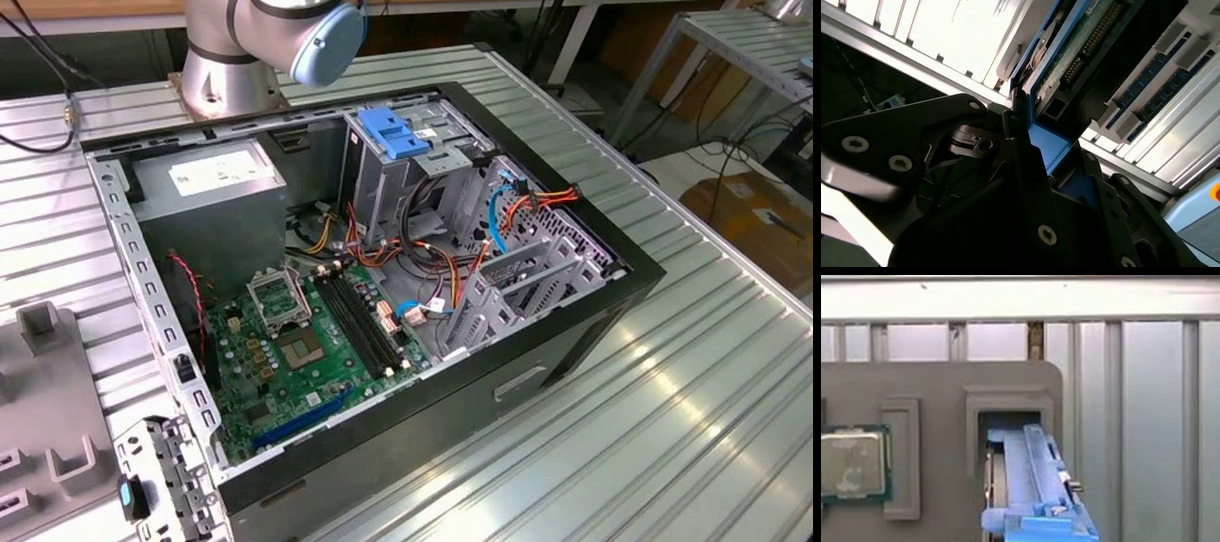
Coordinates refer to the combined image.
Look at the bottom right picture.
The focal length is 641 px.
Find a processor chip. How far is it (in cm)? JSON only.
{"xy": [850, 463], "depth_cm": 30.6}
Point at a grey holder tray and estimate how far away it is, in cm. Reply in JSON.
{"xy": [854, 392], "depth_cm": 31.5}
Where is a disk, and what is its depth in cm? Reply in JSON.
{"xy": [1031, 490], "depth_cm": 17.5}
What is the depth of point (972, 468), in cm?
31.2
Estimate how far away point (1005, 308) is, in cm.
32.7
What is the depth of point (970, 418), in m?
0.30
